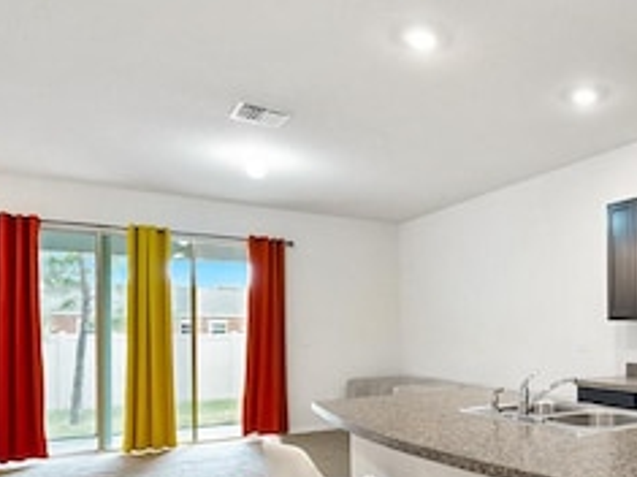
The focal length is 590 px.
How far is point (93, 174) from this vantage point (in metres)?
6.60

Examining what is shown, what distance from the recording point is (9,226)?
668cm

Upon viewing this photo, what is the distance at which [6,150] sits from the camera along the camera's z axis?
596 cm

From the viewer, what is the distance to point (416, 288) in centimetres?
747

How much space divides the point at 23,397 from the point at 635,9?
6.13 m

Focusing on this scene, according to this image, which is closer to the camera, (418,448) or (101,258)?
(418,448)

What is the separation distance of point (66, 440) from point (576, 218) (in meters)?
5.47

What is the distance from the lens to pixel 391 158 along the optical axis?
516 cm

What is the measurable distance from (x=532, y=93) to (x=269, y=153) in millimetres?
2417

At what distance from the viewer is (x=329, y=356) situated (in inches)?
295

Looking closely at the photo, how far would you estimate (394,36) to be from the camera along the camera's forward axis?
310cm

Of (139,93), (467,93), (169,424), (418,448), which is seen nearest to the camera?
(418,448)

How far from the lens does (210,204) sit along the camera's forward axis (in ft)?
24.0

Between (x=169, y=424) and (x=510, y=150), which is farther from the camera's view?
(x=169, y=424)

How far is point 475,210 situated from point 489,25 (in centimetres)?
359

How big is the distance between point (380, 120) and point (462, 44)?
4.15 ft

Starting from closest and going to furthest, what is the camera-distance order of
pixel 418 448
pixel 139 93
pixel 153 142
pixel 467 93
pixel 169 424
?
pixel 418 448 < pixel 467 93 < pixel 139 93 < pixel 153 142 < pixel 169 424

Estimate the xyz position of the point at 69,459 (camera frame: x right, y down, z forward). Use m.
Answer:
(-2.15, 2.13, 6.51)

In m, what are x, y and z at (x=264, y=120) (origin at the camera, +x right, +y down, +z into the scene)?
(-0.26, -0.78, 4.52)

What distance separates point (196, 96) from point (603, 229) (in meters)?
2.99

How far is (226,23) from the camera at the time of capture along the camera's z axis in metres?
3.25

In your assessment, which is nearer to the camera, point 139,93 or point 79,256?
point 139,93

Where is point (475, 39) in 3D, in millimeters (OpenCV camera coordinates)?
(810, -1000, 2997)
